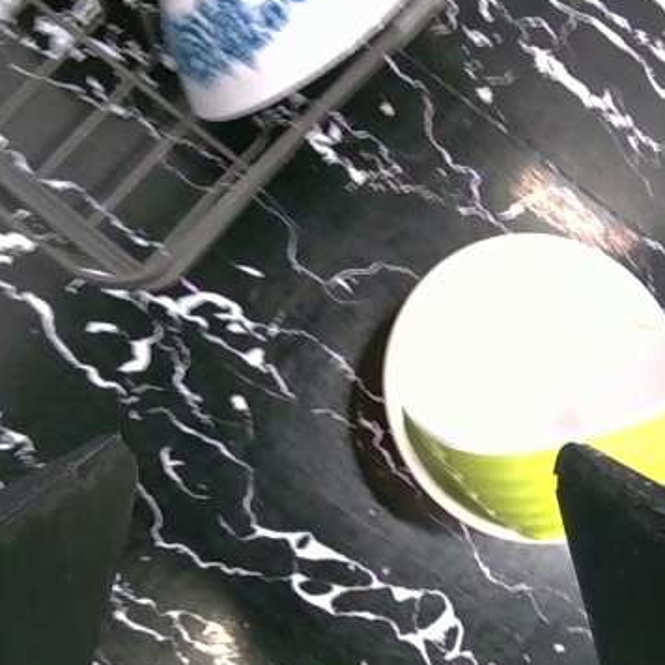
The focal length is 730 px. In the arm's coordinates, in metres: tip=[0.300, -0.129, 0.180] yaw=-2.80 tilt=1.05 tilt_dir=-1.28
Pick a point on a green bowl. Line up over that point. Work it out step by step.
Green bowl: pixel (523, 361)
Spot straight below the gripper: (315, 483)
Gap right in the image ≈ 0.079 m
Gap up in the image ≈ 0.046 m
Image right, in the arm's axes = (cos(yaw), sin(yaw)) = (cos(-2.80), sin(-2.80)) = (-0.942, -0.335)
Image up, in the arm's axes = (-sin(yaw), cos(yaw)) = (0.335, -0.942)
Move = gap right × image right + gap up × image up = 0.079 × (-0.942, -0.335) + 0.046 × (0.335, -0.942) = (-0.059, -0.070) m
Goal = tip + move = (0.300, -0.129) + (-0.059, -0.070) = (0.241, -0.199) m
Length of the move = √((-0.059)² + (-0.070)²) = 0.092 m
Lined up before moving (within 0.02 m)? 0.092 ≥ 0.02, so no
